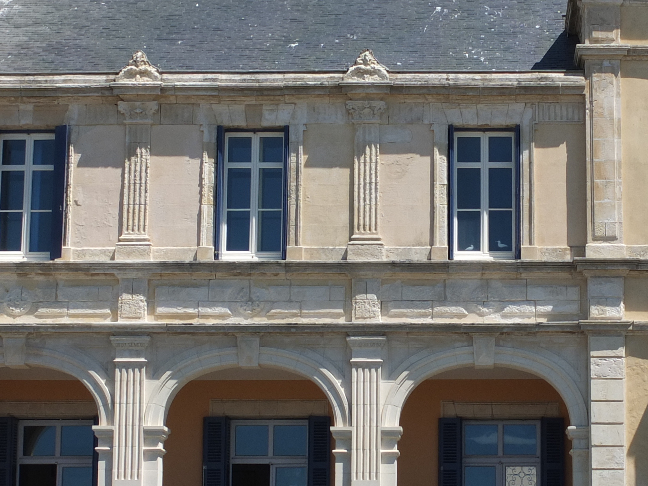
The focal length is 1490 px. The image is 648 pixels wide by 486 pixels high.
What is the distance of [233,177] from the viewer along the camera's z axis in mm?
20766

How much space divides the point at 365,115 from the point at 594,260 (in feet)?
12.2

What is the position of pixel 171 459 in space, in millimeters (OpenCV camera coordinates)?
(-2191, 3135, 21727)

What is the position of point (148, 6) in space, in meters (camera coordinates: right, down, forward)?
(-2.67, -3.61, 23.69)

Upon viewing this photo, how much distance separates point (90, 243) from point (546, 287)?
20.2 feet

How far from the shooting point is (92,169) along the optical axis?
20827mm

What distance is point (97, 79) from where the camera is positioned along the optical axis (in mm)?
20775

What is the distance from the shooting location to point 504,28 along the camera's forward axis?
2208 cm

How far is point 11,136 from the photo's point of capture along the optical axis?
2127cm

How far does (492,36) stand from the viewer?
21.9 m

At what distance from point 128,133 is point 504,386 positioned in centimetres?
628

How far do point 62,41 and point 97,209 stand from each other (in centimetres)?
333

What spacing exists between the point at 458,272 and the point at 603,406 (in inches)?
103

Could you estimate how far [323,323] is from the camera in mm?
19847

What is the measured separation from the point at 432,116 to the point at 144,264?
435 cm

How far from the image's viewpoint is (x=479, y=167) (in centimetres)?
2037

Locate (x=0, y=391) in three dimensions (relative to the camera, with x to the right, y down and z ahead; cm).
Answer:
(-466, 216, 2212)

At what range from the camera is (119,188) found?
67.9 ft
